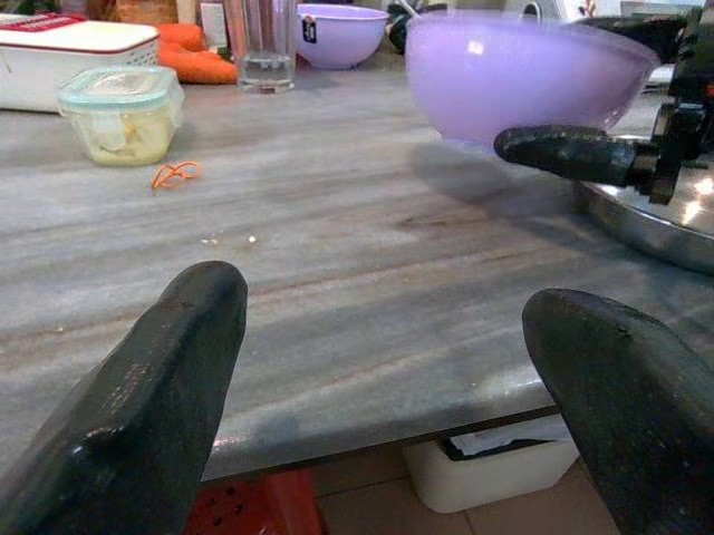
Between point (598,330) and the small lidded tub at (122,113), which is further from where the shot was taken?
The small lidded tub at (122,113).
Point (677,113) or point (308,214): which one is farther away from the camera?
Point (308,214).
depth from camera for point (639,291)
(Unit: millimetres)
218mm.
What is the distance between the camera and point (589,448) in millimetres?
80mm.
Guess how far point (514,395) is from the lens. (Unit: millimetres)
168mm.
